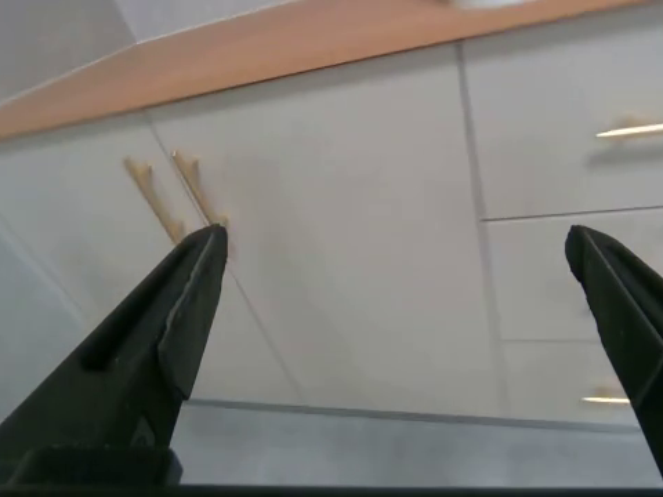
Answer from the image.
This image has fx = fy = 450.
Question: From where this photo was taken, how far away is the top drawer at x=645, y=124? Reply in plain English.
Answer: The range from the camera to the top drawer at x=645, y=124 is 16.6 inches.

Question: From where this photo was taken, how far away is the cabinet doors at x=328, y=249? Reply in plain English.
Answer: The range from the camera to the cabinet doors at x=328, y=249 is 25.4 inches.

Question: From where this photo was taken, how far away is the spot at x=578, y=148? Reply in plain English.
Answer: The range from the camera to the spot at x=578, y=148 is 17.9 inches.

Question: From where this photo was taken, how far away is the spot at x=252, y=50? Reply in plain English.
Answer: The range from the camera to the spot at x=252, y=50 is 23.7 inches.

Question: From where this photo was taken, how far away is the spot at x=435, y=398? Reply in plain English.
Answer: The range from the camera to the spot at x=435, y=398 is 31.8 inches.

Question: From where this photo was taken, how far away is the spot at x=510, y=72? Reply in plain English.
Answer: The range from the camera to the spot at x=510, y=72 is 16.8 inches.

